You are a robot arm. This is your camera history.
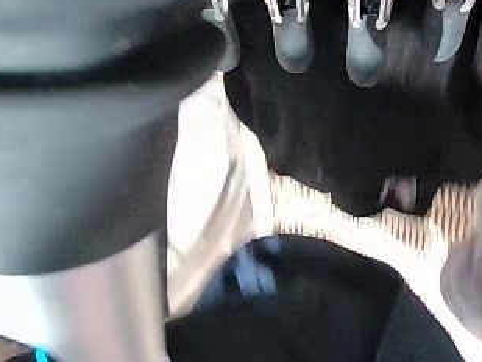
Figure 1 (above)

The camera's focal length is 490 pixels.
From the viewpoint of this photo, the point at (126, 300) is 7 centimetres away.
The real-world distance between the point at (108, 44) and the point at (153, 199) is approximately 2 centimetres.
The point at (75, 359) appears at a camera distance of 7 centimetres.
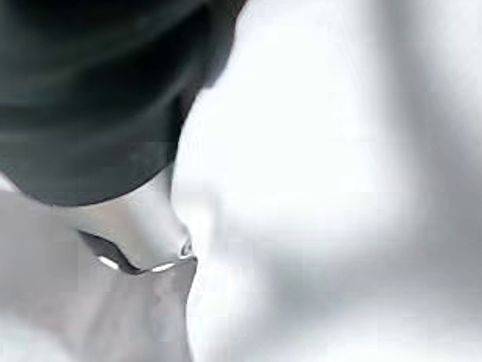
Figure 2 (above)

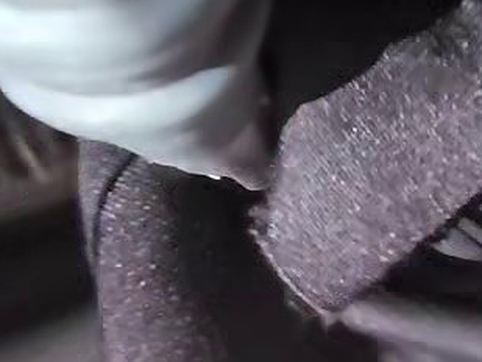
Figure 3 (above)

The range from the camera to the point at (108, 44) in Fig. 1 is 5 centimetres.
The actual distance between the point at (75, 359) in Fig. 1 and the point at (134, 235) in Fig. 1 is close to 2 centimetres.
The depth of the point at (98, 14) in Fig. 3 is 6 centimetres.
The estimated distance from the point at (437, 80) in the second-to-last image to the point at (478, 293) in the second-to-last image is 4 centimetres.
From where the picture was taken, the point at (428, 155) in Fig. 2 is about 8 centimetres away.
